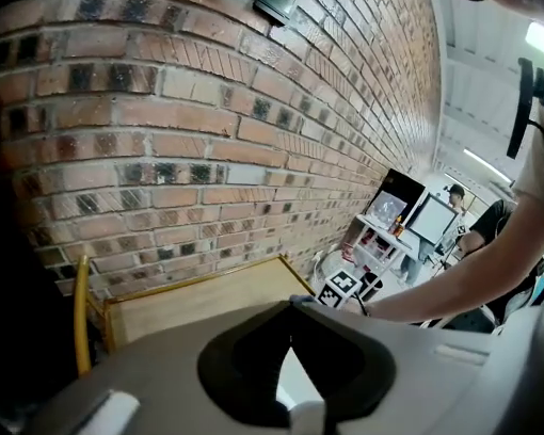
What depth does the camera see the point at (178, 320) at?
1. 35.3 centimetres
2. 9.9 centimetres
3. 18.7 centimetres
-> 1
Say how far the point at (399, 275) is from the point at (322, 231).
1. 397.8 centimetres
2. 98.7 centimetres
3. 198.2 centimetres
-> 3
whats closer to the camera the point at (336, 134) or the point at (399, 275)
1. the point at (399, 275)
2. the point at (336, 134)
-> 2
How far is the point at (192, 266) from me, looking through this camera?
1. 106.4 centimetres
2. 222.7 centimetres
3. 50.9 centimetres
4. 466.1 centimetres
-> 3
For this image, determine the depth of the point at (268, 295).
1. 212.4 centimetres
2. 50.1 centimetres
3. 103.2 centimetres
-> 2
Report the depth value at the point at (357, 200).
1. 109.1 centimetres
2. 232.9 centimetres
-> 1
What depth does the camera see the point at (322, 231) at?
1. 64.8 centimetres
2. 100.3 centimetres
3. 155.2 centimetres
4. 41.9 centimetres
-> 2
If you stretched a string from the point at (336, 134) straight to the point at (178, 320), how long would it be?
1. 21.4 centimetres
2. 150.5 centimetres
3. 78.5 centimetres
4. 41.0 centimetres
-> 3
